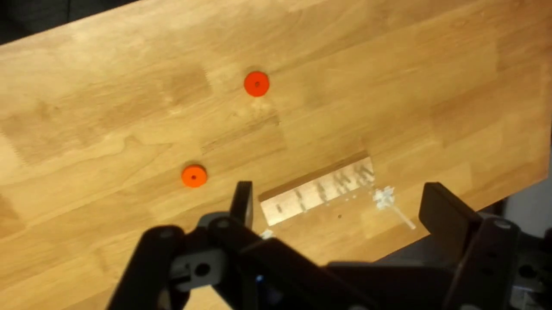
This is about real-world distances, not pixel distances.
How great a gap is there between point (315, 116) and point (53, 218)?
0.42 metres

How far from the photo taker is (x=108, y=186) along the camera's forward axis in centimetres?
46.3

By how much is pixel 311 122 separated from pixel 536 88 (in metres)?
0.49

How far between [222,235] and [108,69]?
39.0 cm

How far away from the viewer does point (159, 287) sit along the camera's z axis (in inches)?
3.32

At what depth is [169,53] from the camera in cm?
42.5

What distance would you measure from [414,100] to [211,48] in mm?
362

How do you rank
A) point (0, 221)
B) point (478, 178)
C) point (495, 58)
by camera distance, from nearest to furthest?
point (0, 221) < point (495, 58) < point (478, 178)

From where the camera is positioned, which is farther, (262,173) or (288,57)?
(262,173)

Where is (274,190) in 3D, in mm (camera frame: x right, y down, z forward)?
(-5, 59, 548)

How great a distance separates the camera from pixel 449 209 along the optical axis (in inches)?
5.32

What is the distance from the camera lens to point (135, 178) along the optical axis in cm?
47.1

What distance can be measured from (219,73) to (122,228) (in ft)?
0.93

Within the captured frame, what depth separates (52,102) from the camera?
15.98 inches

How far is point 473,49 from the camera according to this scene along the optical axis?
562 mm

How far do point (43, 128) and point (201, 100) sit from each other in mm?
205

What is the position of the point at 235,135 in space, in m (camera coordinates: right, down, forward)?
(-0.066, -0.033, 0.492)

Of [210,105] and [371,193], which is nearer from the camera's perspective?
[210,105]

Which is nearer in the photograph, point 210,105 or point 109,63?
point 109,63

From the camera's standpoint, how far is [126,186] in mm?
471

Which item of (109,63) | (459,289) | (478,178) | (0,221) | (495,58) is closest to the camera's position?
(459,289)

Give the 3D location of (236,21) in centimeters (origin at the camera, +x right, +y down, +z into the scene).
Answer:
(-5.6, -18.6, 43.5)

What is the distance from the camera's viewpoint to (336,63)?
19.63 inches
